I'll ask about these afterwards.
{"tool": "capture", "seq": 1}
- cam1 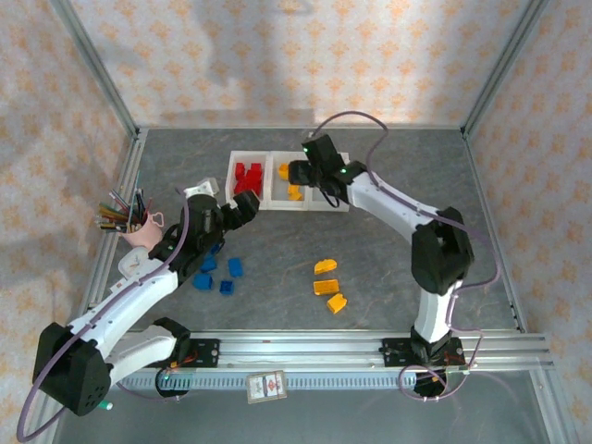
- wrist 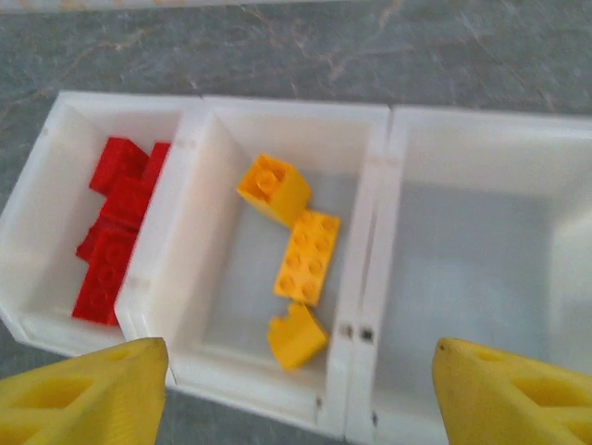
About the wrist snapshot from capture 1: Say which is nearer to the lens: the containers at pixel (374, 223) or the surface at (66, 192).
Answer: The containers at pixel (374, 223).
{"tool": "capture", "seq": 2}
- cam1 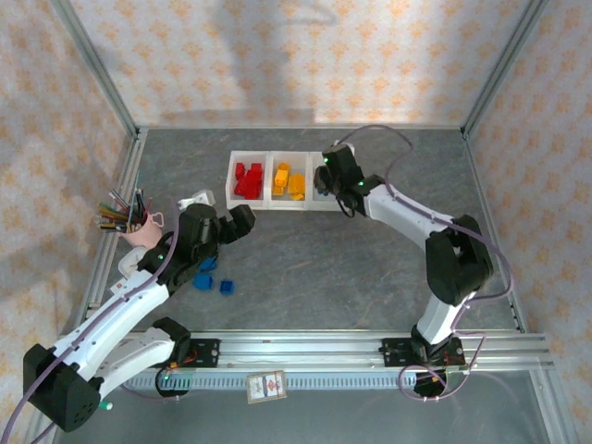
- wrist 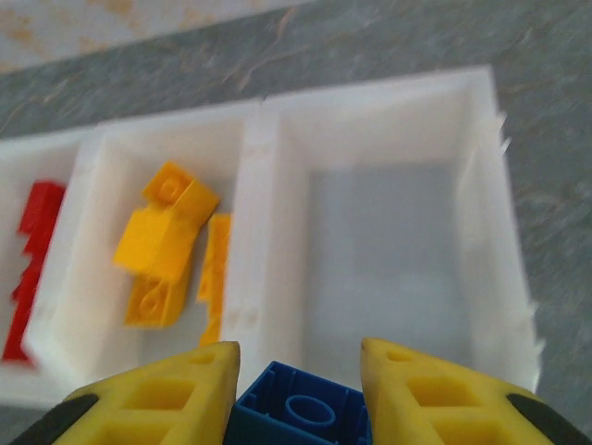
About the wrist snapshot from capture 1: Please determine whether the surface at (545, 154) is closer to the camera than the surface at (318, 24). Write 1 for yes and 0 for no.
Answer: 1
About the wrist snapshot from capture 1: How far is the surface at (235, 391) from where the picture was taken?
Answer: Approx. 0.207 m.
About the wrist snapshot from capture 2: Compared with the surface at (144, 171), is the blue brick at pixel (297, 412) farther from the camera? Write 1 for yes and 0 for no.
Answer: 0
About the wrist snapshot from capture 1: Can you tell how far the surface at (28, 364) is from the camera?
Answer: Approx. 0.286 m.
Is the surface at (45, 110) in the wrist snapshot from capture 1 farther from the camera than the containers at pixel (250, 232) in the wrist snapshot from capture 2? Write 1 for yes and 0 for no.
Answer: 1
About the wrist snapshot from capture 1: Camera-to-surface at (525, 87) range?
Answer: Approx. 0.275 m.
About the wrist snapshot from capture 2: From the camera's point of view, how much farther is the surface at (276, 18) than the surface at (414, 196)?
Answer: Approx. 0.103 m.
